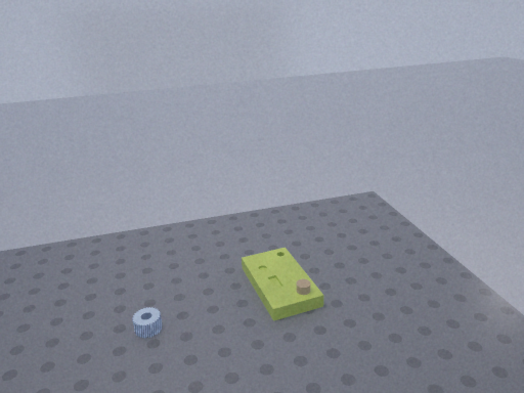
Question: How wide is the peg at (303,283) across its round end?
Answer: 21 millimetres

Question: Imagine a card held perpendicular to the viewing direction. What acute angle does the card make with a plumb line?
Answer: 26°

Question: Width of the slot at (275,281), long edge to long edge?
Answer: 14 millimetres

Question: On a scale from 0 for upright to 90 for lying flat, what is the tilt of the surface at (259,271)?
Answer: 85°

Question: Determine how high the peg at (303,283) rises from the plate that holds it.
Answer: 13 millimetres

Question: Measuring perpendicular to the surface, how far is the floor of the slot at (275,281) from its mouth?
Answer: 5 millimetres

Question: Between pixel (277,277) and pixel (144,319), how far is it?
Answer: 201 millimetres

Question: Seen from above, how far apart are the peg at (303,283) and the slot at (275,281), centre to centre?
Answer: 47 millimetres

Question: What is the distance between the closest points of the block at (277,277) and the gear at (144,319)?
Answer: 146 millimetres

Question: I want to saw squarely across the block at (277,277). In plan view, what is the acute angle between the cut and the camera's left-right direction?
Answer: 20°

